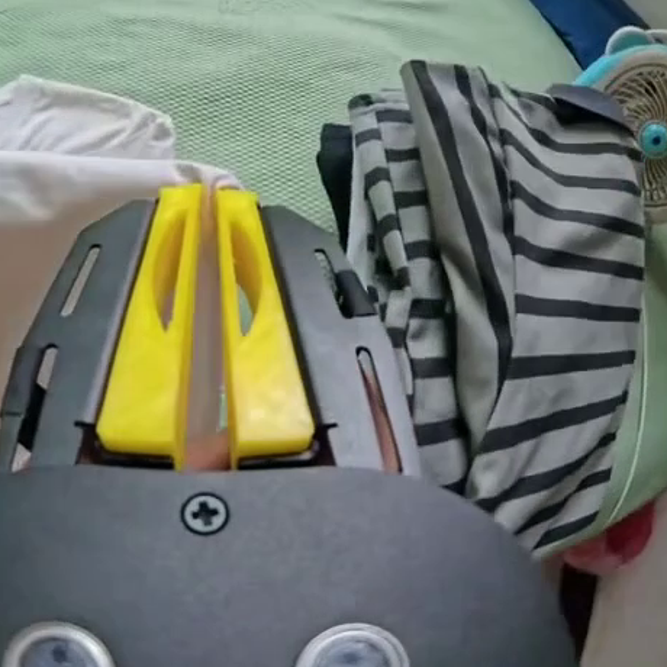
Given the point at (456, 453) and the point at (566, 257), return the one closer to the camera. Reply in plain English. Pretty sure it's the point at (456, 453).
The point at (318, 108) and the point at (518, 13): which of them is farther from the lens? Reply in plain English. My answer is the point at (518, 13).
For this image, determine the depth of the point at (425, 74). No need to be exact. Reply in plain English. 0.23 m.
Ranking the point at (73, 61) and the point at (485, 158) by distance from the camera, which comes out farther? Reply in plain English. It's the point at (73, 61).
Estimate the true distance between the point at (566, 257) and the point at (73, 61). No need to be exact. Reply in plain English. They're about 0.51 m apart.
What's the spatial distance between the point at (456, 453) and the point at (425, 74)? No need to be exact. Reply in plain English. My estimate is 0.23 m.
